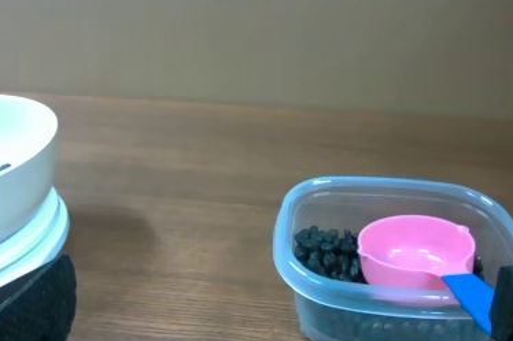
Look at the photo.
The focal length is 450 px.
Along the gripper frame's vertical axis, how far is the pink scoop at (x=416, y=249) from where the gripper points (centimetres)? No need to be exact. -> down by 14 centimetres
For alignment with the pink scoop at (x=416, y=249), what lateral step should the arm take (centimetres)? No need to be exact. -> right by 9 centimetres
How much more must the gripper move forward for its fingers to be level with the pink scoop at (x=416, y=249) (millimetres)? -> approximately 173 millimetres
